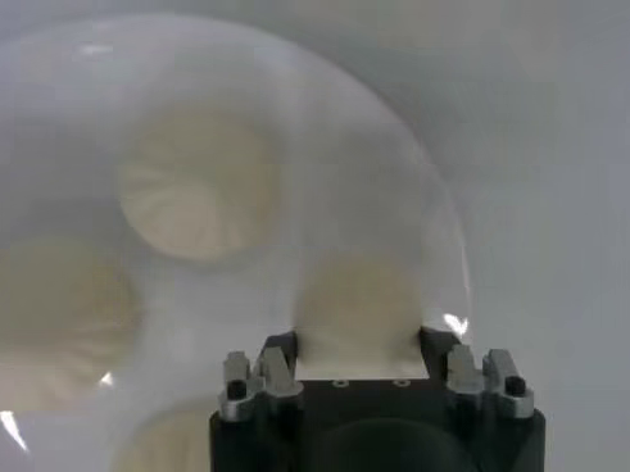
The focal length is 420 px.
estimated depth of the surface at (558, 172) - 30.1 cm
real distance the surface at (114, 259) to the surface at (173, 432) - 10.2 cm
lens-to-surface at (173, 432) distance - 23.8 cm
